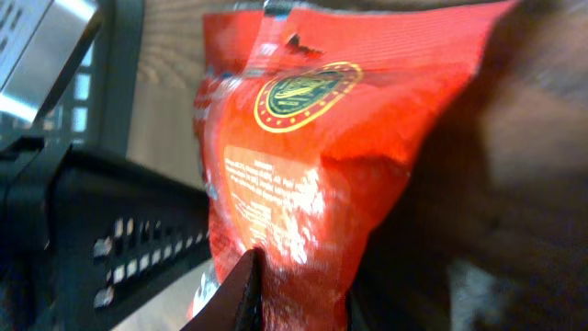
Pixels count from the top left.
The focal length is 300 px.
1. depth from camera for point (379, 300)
Roughly 6.2 centimeters.
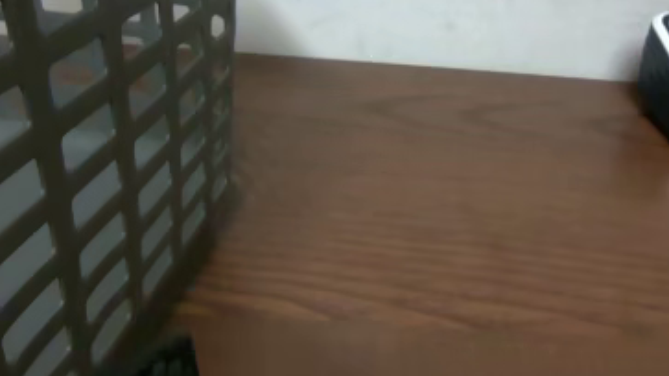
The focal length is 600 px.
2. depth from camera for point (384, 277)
Roughly 35.5 centimeters.
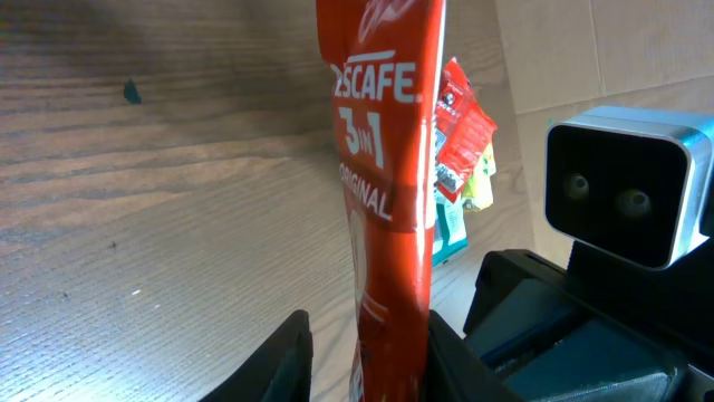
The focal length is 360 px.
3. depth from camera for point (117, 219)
Roughly 24.1 centimeters.
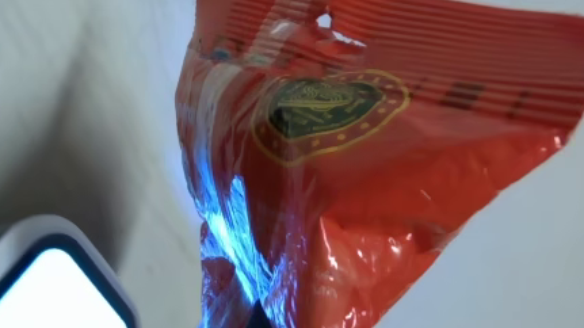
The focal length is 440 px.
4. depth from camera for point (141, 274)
Roughly 24.7 centimeters.
